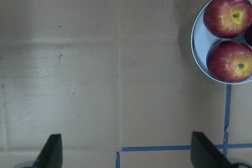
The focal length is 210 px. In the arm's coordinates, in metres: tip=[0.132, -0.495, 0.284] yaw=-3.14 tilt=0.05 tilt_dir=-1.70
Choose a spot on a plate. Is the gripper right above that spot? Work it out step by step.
Plate: at (197, 48)
Where the gripper would land: (115, 80)
Offset right in the image ≈ 0.169 m
Offset up in the image ≈ 0.064 m
Image right, in the arm's axes = (cos(yaw), sin(yaw)) = (cos(-3.14), sin(-3.14)) = (-1.000, -0.002)
Image up, in the arm's axes = (-sin(yaw), cos(yaw)) = (0.002, -1.000)
Move = offset right × image right + offset up × image up = 0.169 × (-1.000, -0.002) + 0.064 × (0.002, -1.000) = (-0.169, -0.064) m
Goal = tip + move = (0.132, -0.495) + (-0.169, -0.064) = (-0.037, -0.559) m
Distance to move = √((-0.169)² + (-0.064)²) = 0.181 m
Lined up (within 0.02 m)? 0.181 ≥ 0.02, so no
